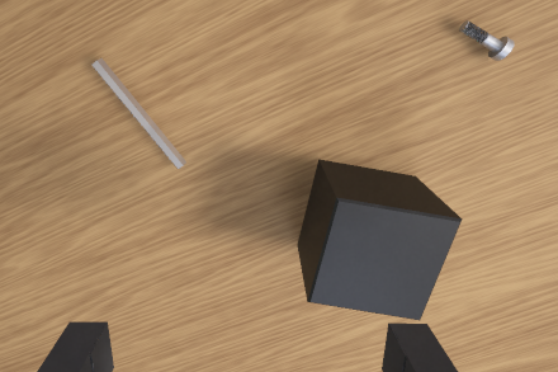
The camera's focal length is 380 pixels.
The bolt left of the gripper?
Nope

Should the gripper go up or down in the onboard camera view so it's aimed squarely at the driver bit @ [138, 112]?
up

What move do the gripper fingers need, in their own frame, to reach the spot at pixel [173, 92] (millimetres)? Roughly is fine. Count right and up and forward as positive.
[-42, 77, 108]

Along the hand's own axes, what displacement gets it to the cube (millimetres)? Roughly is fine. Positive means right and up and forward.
[58, 16, 49]

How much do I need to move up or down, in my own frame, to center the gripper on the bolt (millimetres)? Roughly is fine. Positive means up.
104

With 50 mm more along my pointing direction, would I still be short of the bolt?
Yep

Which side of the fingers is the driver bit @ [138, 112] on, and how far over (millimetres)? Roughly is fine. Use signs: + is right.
-60

